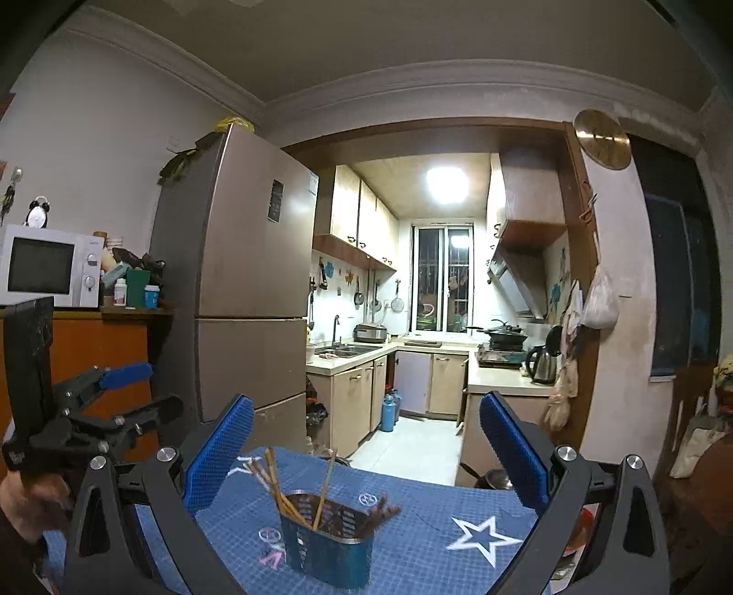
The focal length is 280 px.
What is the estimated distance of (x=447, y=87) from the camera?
1.143m

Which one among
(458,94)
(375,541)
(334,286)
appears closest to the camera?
(375,541)

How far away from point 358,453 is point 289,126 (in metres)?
2.478

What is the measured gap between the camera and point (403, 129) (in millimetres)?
1232

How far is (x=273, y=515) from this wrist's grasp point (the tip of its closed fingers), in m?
0.532

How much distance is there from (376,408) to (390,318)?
132.9 cm

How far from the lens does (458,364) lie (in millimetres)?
2744

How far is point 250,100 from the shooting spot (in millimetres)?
1403

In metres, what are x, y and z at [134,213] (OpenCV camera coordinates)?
(-1.094, -0.465, 0.946)

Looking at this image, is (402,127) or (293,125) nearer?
(402,127)

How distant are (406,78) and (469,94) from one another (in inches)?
14.90

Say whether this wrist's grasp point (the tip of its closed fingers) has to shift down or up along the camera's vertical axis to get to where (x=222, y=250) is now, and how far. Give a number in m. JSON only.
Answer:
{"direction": "up", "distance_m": 0.239}

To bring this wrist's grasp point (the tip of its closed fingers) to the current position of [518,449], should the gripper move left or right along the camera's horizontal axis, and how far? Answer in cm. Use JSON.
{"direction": "right", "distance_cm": 5.1}

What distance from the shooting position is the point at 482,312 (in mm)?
3163

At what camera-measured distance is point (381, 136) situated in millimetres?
1299

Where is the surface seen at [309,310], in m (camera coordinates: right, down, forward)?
(-0.477, -0.011, 2.407)

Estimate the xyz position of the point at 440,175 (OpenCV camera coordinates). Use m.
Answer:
(0.658, -1.182, 2.195)

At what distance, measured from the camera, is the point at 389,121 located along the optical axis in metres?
1.262

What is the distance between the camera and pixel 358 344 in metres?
2.912

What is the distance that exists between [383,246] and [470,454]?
2217 millimetres

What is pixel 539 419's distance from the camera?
1.204 meters

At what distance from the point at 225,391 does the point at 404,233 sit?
3.082 m

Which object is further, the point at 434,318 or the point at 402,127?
the point at 434,318

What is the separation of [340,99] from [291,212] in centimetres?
91.7

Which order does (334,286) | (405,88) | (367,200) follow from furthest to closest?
(334,286)
(367,200)
(405,88)

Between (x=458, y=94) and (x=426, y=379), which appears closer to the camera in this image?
(x=458, y=94)

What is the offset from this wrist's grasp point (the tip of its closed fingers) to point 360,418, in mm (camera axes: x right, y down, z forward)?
(-40, 802, 1980)
